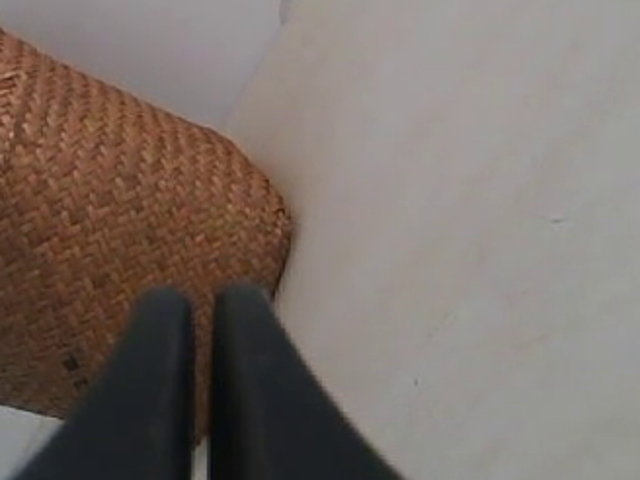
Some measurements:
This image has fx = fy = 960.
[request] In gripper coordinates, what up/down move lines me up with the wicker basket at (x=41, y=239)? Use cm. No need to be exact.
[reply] Down 18 centimeters
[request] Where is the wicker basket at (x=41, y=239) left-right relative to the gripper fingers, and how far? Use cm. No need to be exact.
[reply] Left 8 centimeters
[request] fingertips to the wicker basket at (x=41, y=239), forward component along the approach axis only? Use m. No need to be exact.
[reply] About 0.36 meters
